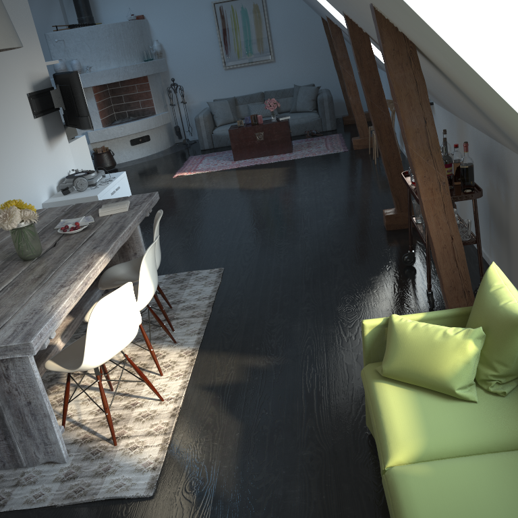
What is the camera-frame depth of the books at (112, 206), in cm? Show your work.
Edge pixels: (98, 211), (129, 204)
Real span across the view ≈ 23.4 cm
Span in pixels = √((129 − 98)² + (211 − 204)²) = 32 px
Focal length ≈ 600 px
Depth = focal length × real span ÷ span in pixels = 600 × 23.4 ÷ 32 = 438.8 cm
